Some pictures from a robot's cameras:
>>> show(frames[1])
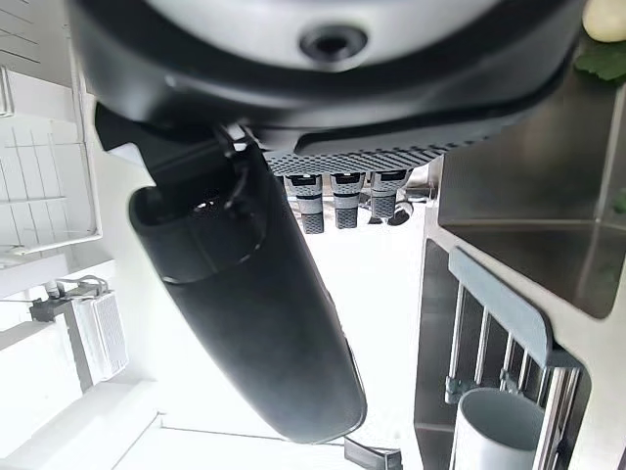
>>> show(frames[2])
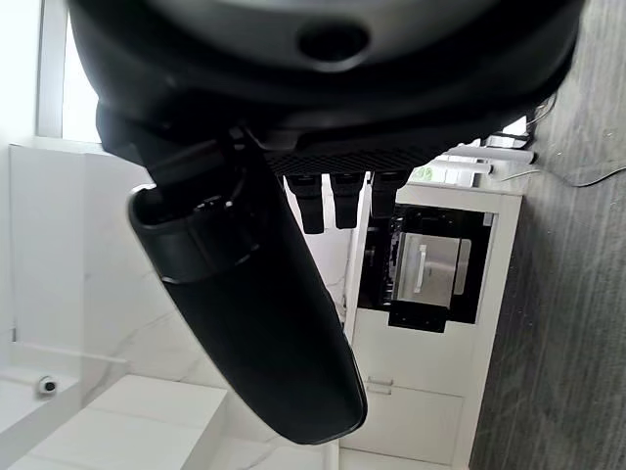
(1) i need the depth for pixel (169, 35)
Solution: 4.1 cm
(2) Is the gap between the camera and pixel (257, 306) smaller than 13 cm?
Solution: Yes
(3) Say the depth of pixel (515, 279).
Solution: 134.3 cm
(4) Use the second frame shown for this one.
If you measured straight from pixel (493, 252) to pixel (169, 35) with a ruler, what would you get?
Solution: 158.1 cm
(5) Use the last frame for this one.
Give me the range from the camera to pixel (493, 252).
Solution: 136.7 cm
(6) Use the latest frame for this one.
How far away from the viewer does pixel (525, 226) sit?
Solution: 131.9 cm
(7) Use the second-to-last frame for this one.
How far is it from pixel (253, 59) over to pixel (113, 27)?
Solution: 1.9 cm
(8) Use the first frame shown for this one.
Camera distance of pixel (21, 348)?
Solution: 132.4 cm
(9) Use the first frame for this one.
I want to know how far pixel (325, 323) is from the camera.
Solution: 6.7 cm
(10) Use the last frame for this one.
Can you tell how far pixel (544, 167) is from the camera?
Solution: 124.3 cm
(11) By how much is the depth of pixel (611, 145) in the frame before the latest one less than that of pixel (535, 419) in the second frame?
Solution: 80.2 cm
